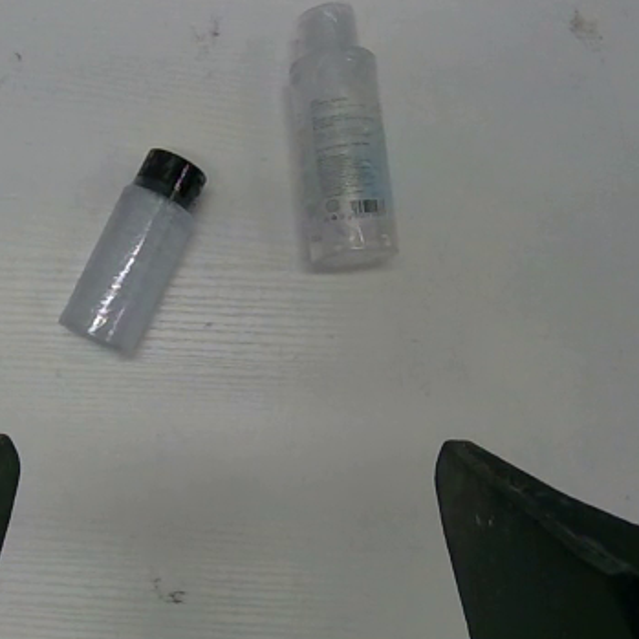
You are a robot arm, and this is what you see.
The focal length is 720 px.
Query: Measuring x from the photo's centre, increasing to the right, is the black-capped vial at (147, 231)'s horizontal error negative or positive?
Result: Negative
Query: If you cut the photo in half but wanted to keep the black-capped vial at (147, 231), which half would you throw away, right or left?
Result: Right
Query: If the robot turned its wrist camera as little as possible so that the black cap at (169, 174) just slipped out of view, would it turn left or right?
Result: Right
